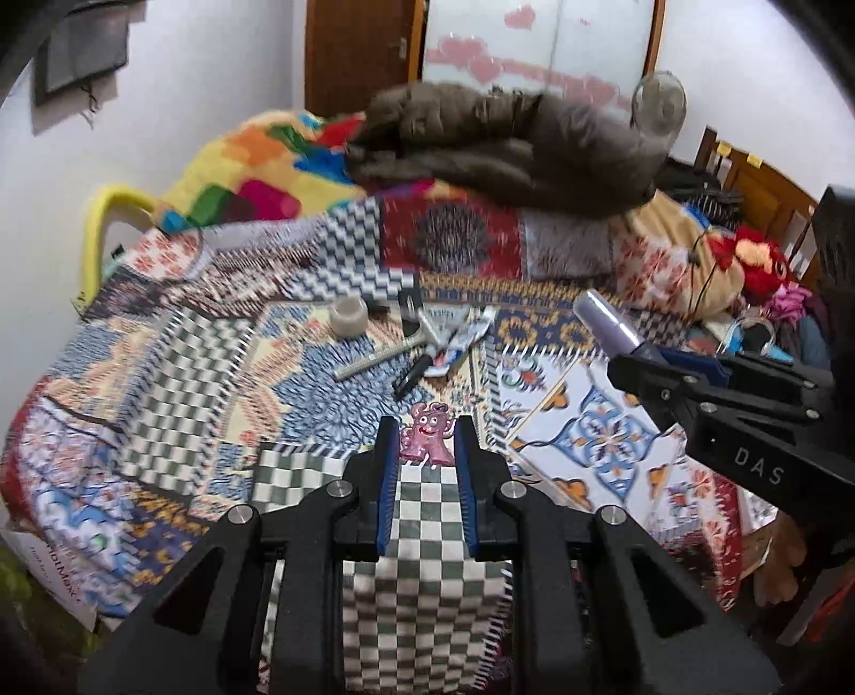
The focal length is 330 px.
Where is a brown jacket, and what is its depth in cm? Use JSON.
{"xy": [527, 151], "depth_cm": 39.2}
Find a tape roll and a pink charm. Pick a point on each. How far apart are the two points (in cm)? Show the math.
Tape roll: at (348, 312), depth ≈ 31.8 cm
Pink charm: at (422, 445), depth ≈ 24.8 cm
Difference in the image plane ≈ 13.3 cm
Depth difference = 31.8 - 24.8 = 7.0 cm
Distance = √(difference in the image plane² + depth difference²) = √(13.3² + 7.0²) = 15.0 cm
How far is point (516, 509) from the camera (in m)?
0.07
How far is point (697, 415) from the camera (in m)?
0.08
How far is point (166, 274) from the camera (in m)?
0.44
